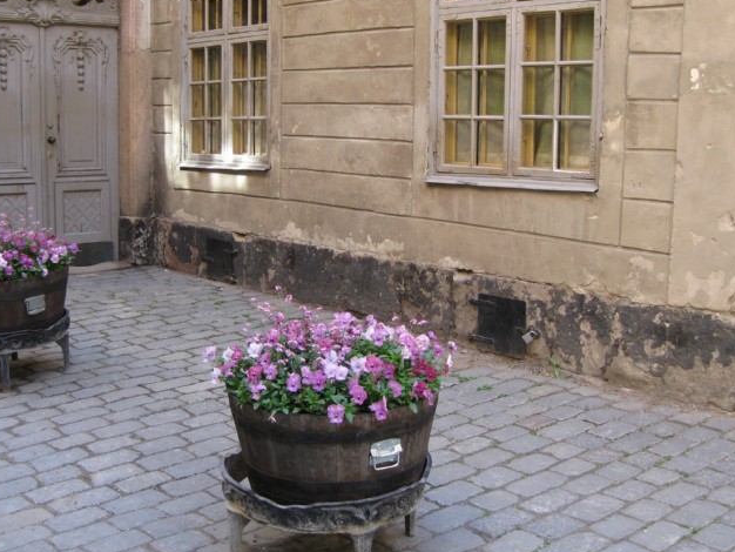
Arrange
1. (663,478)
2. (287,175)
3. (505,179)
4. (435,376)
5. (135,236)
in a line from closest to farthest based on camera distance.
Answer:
(435,376)
(663,478)
(505,179)
(287,175)
(135,236)

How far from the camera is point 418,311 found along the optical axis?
7905 millimetres

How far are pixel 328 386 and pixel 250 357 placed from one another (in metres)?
0.39

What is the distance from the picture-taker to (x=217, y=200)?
1027 centimetres

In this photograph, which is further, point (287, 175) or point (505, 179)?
point (287, 175)

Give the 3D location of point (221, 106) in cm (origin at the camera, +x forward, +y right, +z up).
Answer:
(1030, -154, 178)

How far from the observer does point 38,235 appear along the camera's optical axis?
6.56 m

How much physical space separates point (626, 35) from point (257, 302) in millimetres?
4353

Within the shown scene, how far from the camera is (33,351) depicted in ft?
23.8

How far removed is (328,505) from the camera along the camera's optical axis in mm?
3702

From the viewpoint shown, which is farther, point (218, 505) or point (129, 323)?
point (129, 323)

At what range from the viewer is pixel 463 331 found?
24.7 ft

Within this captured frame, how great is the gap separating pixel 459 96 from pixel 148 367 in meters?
3.11

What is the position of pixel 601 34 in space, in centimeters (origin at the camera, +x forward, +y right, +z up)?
(645, 154, 159)

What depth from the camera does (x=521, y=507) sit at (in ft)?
15.1

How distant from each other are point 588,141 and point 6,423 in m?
4.14

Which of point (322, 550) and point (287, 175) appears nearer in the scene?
point (322, 550)

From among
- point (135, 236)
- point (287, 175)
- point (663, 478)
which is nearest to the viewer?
point (663, 478)

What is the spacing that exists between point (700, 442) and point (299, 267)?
179 inches

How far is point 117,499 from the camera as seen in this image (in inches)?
184

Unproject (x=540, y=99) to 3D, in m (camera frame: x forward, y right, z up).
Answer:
(7.00, 1.24, 1.26)

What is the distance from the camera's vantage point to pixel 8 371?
20.8ft

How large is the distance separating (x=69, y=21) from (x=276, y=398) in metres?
8.31
